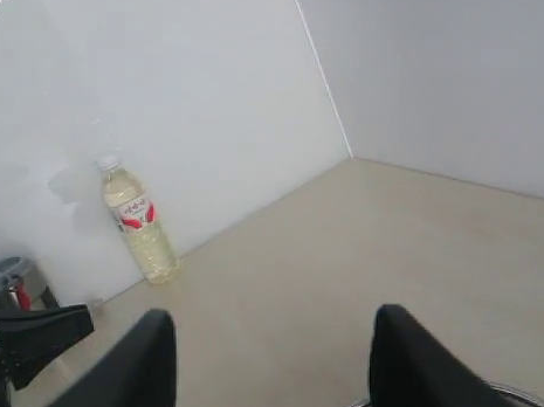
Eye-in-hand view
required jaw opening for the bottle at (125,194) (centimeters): 5.8
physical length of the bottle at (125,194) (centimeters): 22.4
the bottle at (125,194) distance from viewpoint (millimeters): 882
